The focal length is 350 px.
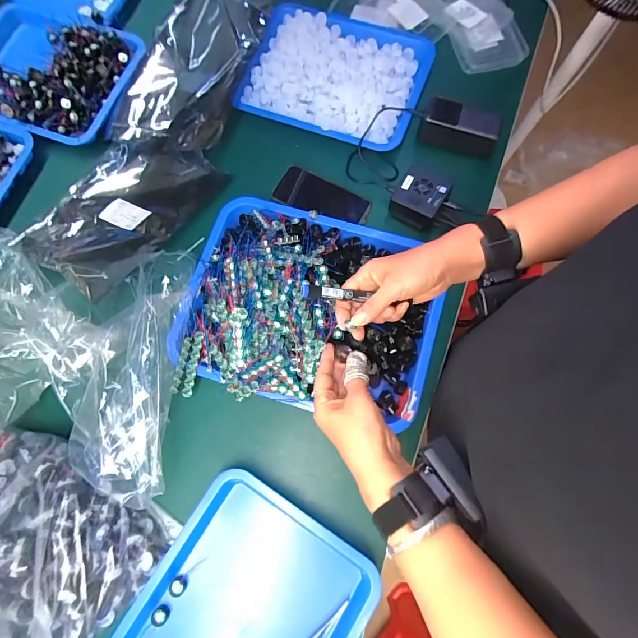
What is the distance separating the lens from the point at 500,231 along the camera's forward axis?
36.1cm

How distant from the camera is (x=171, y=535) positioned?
0.497m

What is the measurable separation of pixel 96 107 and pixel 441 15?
0.663 m

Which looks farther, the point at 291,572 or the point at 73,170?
the point at 73,170

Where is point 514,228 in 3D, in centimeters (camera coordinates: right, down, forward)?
(19.6, -9.1, 35.5)

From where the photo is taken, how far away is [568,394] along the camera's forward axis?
0.202m

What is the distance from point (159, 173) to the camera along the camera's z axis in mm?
625

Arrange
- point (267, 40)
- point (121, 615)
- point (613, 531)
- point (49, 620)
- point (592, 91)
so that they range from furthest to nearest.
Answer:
1. point (592, 91)
2. point (267, 40)
3. point (121, 615)
4. point (49, 620)
5. point (613, 531)

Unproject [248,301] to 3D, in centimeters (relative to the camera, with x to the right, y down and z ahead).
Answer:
(-9.8, -2.4, 48.8)

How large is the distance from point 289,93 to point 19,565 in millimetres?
776

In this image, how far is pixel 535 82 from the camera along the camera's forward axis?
2.685 ft

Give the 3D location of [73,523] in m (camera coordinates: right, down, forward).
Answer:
(-0.303, 0.253, 0.439)

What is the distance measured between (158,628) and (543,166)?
168.7cm

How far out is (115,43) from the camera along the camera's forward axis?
64.4 cm

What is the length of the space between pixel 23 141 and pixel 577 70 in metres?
1.152

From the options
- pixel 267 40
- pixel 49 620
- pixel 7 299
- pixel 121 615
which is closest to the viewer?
pixel 49 620

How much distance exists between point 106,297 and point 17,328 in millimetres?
207

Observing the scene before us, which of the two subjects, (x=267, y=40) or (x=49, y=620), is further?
(x=267, y=40)

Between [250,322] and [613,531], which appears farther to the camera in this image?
[250,322]

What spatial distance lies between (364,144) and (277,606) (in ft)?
2.353

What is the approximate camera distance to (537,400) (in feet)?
0.760

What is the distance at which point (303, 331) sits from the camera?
48.2 cm

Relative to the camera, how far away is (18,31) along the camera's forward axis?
680 millimetres
